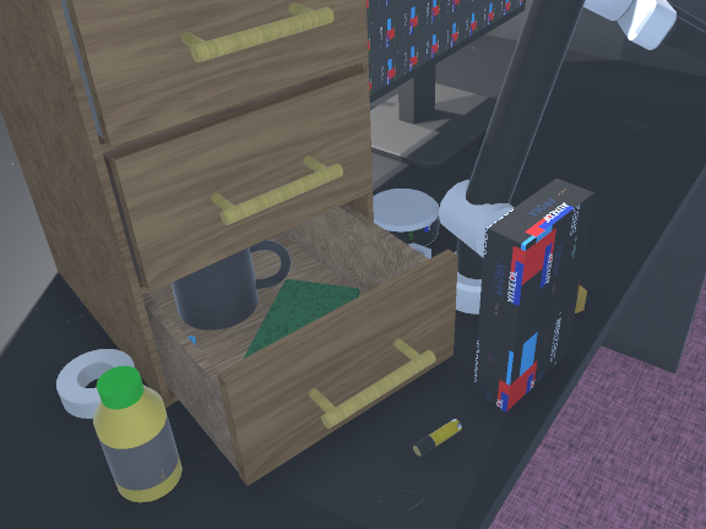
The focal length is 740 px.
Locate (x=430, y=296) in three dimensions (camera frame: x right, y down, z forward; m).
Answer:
(0.064, 0.027, 0.606)

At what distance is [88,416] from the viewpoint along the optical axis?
2.105 feet

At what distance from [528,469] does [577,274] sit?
79.4cm

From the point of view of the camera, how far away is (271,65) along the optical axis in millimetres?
539

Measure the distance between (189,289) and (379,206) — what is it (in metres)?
0.245

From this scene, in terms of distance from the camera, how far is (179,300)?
0.706 m

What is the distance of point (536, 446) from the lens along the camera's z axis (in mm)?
622

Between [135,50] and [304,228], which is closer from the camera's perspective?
[135,50]

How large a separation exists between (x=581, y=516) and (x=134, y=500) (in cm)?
89.2

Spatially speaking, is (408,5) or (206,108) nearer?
(206,108)

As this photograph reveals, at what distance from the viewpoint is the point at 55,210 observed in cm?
68.2

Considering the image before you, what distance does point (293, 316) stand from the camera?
0.666m

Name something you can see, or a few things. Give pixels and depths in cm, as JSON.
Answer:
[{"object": "box", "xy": [530, 290], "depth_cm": 55.6}, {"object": "battery", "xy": [436, 437], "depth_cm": 59.5}, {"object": "bottle", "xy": [136, 436], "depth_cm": 53.0}, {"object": "can", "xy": [407, 214], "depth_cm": 80.9}]

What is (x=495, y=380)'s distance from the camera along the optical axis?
2.016 ft

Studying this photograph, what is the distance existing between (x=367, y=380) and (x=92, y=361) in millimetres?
254

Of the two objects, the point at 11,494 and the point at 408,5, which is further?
the point at 408,5

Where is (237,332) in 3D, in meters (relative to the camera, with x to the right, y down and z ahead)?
(-0.110, 0.065, 0.708)

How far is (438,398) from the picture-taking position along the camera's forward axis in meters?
0.641
